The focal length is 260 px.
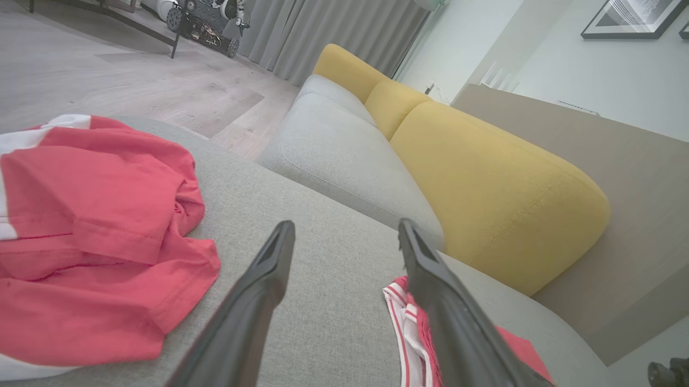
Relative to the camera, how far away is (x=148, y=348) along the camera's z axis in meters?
0.154

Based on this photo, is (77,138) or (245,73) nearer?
(77,138)

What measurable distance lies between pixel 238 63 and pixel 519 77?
259.2 cm

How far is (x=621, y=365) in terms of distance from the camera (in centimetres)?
74.7

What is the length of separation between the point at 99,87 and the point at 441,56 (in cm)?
242.9

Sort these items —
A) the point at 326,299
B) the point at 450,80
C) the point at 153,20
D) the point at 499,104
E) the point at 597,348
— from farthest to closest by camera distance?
1. the point at 153,20
2. the point at 450,80
3. the point at 499,104
4. the point at 597,348
5. the point at 326,299

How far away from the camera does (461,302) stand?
0.221 ft

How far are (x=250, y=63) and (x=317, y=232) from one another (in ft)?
11.440

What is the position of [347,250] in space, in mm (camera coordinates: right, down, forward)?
(3, 60, 350)

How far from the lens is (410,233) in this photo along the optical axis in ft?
0.311

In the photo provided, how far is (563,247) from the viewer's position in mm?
698

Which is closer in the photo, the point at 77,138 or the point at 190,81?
the point at 77,138

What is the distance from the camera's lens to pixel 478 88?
1.616 meters

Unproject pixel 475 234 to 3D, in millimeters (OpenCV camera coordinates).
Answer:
(370, 82, 746)

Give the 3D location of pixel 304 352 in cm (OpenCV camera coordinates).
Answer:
(-3.2, 11.9, 21.1)

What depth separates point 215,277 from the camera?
220mm

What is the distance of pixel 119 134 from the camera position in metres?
0.251

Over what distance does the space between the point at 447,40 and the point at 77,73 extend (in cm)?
258.9

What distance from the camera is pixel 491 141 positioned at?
0.869 meters

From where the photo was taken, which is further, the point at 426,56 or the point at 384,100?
the point at 426,56

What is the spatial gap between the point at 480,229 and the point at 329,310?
2.040ft

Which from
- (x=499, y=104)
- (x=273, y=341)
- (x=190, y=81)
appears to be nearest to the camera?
(x=273, y=341)

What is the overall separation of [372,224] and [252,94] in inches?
79.03
